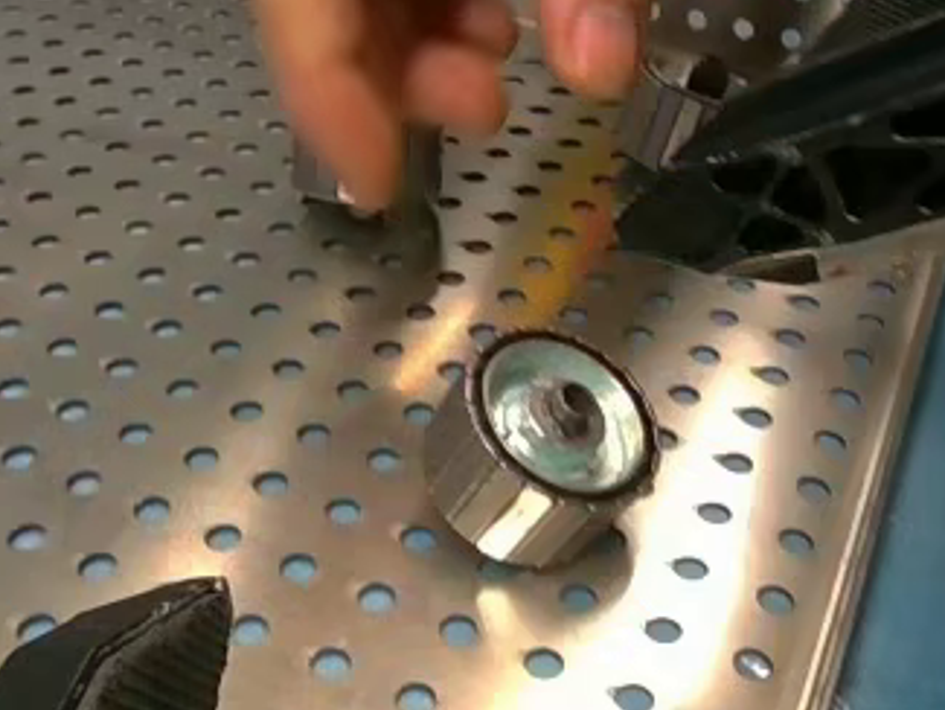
What's the range from the camera to the metal roller at <542, 437>? Report lengths in centimeters. Digits only. -> 18.2
open gripper how much for the metal roller at <542, 437>? Report lengths in centimeters. Digits only. -> 3.8
